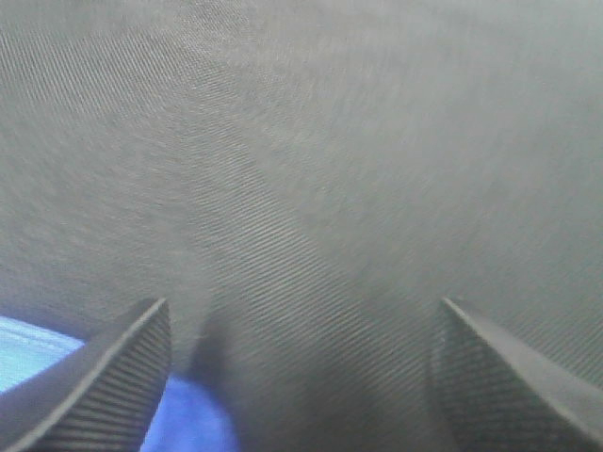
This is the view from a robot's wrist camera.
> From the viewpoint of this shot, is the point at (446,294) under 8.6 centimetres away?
No.
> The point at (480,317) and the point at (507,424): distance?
It's about 2.5 centimetres.
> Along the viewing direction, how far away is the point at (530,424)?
Maybe 7.7 centimetres.
